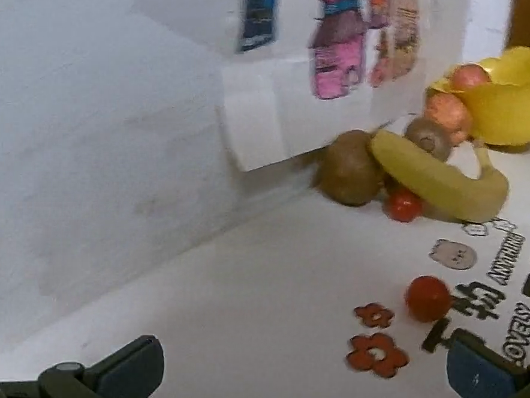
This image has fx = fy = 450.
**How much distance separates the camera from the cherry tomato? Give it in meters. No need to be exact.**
About 0.23 m

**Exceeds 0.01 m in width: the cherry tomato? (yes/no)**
Yes

